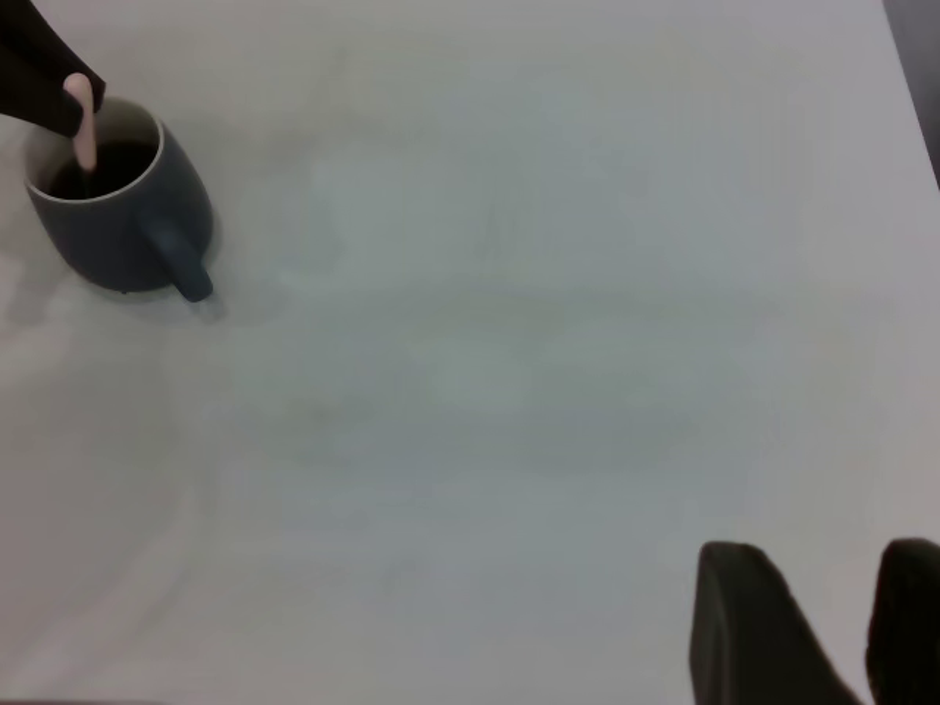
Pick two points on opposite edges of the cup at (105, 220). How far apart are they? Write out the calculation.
True size ≈ 9.1 cm
Edge pixels: (54, 244), (197, 178)
Apparent size = √((197 − 54)² + (244 − 178)²) = 157 px
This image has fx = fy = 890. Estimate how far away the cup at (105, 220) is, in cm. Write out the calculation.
Distance = focal length × true size / apparent size = 890 × 9.1 / 157 = 51.6 cm
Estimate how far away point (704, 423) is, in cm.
51.4
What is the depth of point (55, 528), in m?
0.49
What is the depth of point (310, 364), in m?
0.53
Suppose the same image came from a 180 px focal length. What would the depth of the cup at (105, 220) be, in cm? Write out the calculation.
Distance = focal length × true size / apparent size = 180 × 9.1 / 157 = 10.4 cm
